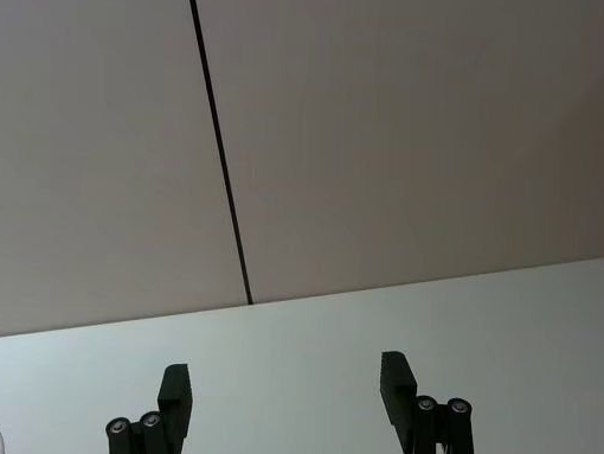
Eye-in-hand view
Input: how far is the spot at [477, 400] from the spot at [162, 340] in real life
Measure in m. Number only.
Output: 0.281
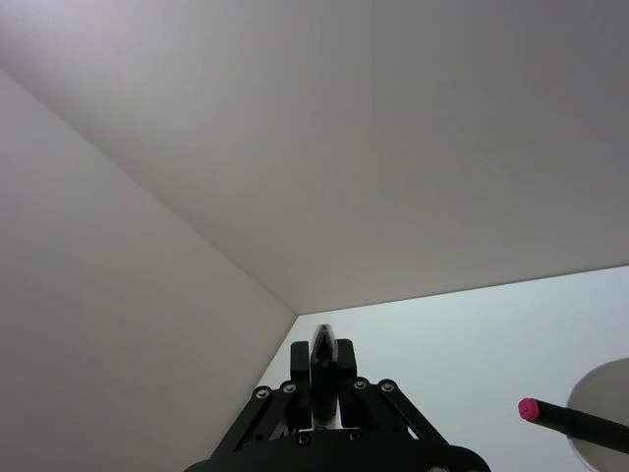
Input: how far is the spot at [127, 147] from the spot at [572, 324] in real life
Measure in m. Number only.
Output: 0.799
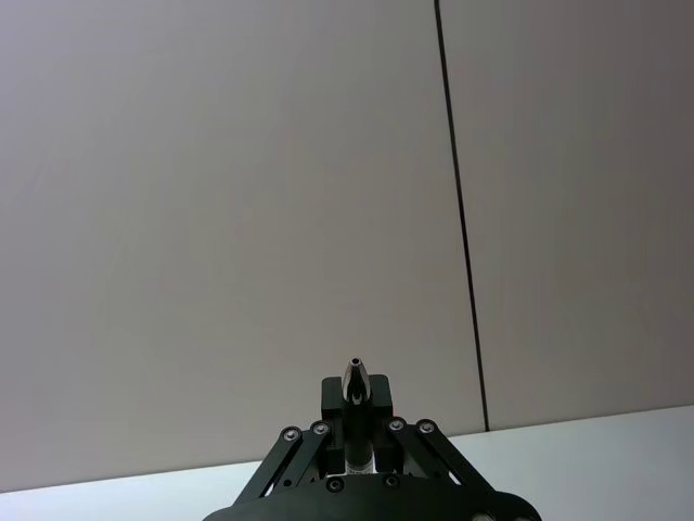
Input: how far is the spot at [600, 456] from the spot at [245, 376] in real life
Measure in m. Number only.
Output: 0.371
